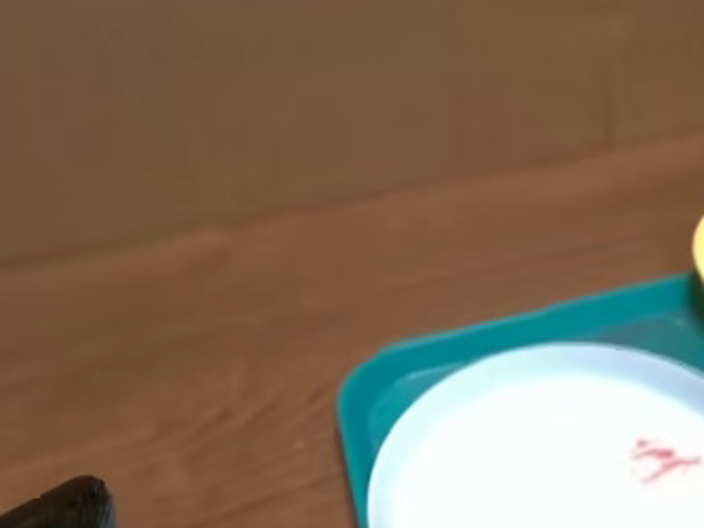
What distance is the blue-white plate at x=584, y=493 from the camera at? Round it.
0.31 m
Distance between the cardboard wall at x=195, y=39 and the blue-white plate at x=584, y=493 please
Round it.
0.45 m
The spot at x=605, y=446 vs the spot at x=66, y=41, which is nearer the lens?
the spot at x=605, y=446
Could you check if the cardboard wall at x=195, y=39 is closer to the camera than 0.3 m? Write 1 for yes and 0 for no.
0
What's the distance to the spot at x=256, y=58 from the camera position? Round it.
0.58 m
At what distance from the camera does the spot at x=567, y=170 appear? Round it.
0.61 m
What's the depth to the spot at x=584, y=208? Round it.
0.55 m
